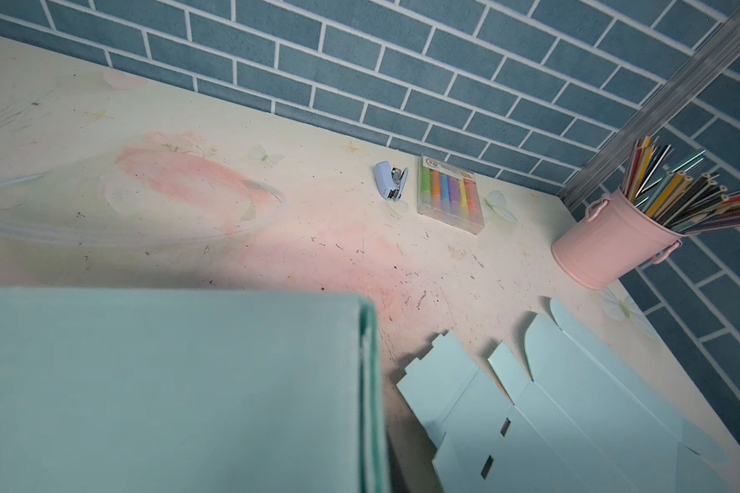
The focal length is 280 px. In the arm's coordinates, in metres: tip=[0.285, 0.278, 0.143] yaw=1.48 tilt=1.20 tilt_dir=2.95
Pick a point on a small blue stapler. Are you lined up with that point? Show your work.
Small blue stapler: at (392, 177)
Going straight down, the gripper lands at: (300, 470)
Gap right in the picture: about 0.093 m
Gap up in the picture: about 0.325 m
Picture right, in the arm's axes = (cos(yaw), sin(yaw)) = (cos(1.48), sin(1.48)) = (0.091, 0.996)
Picture up, in the arm's axes = (-sin(yaw), cos(yaw)) = (-0.996, 0.091)
Move = gap right * picture right + gap up * picture up = 0.093 * (0.091, 0.996) + 0.325 * (-0.996, 0.091) = (-0.315, 0.122) m
Goal = tip + move = (0.285, 0.278) + (-0.315, 0.122) = (-0.030, 0.400) m
Distance to move = sqrt((-0.315)^2 + 0.122^2) = 0.338 m
Lined up (within 0.02 m)? 0.338 >= 0.02, so no
